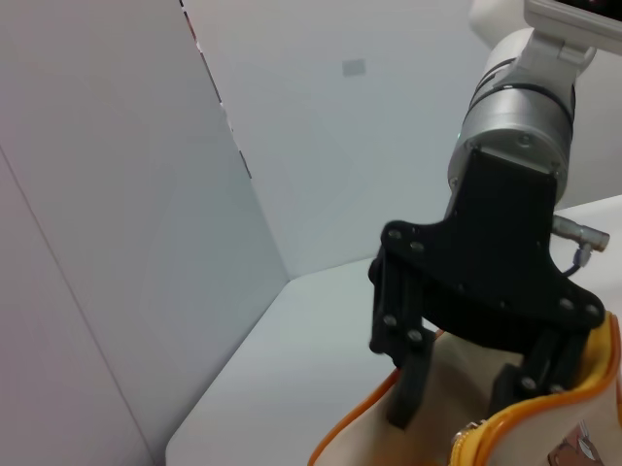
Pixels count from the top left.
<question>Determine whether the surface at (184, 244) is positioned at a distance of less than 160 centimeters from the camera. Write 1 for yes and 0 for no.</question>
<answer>1</answer>
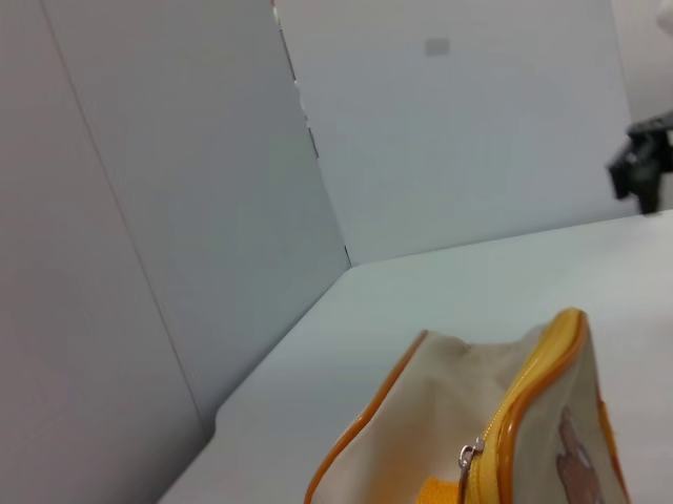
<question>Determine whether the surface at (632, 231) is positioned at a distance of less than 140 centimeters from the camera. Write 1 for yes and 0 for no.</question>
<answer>1</answer>
